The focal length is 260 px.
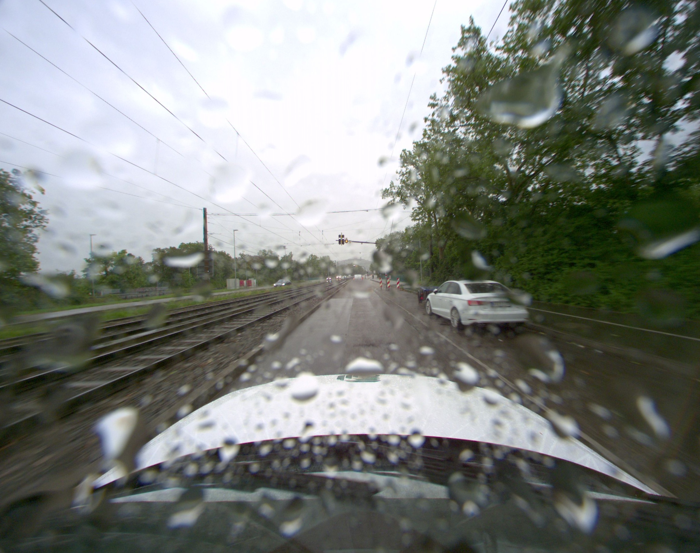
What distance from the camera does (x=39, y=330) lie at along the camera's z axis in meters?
7.90

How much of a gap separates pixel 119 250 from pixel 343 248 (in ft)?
119

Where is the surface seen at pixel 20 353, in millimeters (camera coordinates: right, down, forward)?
(-7648, 1762, 5989)

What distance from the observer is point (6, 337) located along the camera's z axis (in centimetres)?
710

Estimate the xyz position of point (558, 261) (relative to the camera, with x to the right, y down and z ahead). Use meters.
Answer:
(9.01, -0.59, 11.60)

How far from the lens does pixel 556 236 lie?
47.9ft

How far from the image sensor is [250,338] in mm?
6245

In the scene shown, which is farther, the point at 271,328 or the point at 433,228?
the point at 433,228

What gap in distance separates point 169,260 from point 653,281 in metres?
64.5

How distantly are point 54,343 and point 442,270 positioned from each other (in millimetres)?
25892

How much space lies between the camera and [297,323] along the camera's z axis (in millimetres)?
8161

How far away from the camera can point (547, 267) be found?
11.8 meters

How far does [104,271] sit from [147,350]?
4756cm

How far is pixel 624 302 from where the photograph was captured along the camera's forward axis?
26.8ft

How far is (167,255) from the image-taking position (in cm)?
5473

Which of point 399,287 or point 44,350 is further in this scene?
point 399,287

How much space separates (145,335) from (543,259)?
14.7 metres

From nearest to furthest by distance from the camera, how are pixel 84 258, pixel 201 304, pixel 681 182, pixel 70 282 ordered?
pixel 681 182 → pixel 201 304 → pixel 70 282 → pixel 84 258

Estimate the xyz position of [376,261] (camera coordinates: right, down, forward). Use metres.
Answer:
(2.25, -1.39, 27.34)

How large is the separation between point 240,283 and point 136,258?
16603 mm

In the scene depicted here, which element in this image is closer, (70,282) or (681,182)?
(681,182)

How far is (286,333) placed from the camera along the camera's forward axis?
692 cm

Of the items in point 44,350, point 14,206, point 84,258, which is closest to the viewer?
point 44,350
